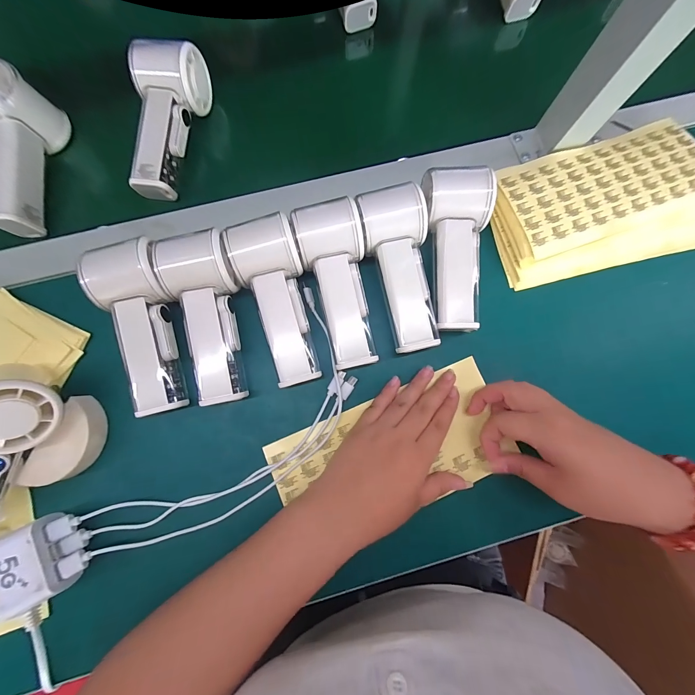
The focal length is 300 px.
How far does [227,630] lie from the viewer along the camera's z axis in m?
0.201

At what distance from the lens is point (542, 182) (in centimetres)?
30.6

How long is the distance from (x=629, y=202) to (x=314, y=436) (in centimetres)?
38.3

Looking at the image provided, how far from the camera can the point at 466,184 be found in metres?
0.268

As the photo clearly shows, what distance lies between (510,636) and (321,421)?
7.45 inches

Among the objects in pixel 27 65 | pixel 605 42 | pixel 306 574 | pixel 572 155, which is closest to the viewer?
pixel 306 574

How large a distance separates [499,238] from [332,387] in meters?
0.230

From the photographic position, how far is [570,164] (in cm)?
31.2

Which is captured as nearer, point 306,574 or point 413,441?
point 306,574

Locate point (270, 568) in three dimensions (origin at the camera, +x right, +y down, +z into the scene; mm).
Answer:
(-54, 155, 214)

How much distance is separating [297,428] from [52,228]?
33.1 centimetres

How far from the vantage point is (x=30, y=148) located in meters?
0.301

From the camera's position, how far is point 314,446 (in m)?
0.282

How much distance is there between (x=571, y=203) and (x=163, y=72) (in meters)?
0.416

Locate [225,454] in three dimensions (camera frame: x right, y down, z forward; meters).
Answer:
(-0.115, 0.101, 0.286)

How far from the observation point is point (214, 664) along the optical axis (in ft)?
0.632

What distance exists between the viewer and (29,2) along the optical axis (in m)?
0.555

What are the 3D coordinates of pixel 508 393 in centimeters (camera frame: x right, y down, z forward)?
(13.6, 3.9, 25.6)

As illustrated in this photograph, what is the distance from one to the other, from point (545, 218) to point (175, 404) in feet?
1.266

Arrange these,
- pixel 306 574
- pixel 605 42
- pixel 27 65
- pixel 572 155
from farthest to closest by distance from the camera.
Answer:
1. pixel 27 65
2. pixel 572 155
3. pixel 605 42
4. pixel 306 574

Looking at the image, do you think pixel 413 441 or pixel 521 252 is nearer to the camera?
pixel 413 441

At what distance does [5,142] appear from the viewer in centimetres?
28.3

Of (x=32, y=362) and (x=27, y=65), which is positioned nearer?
(x=32, y=362)
